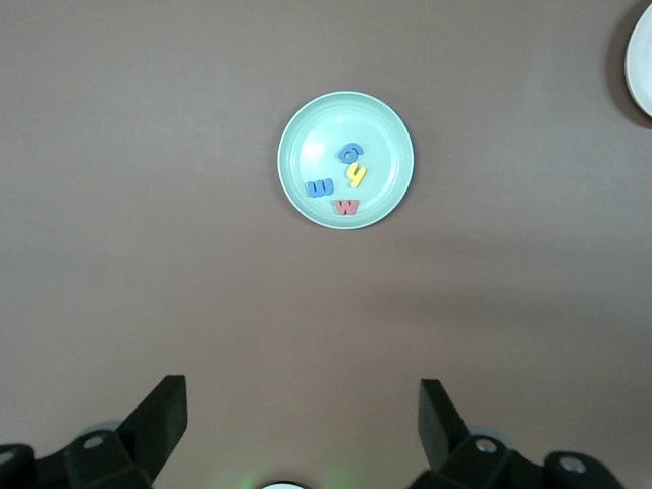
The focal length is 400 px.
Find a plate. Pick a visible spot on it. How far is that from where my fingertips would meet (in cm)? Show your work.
Where the fingertips would meet: pixel (304, 398), depth: about 16.4 cm
Plate: pixel (344, 148), depth: about 59.3 cm
Ahead = object depth - fingertip depth = 59.3 - 16.4 = 42.9 cm
Right of the fingertips: about 3.4 cm
Down from the fingertips: about -21.3 cm
Total distance = sqrt(ahead^2 + right^2 + down^2) = sqrt(42.9^2 + 3.4^2 + (-21.3)^2) = 48.0 cm
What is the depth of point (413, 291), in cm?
63.8
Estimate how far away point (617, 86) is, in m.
0.575
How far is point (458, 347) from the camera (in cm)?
65.3
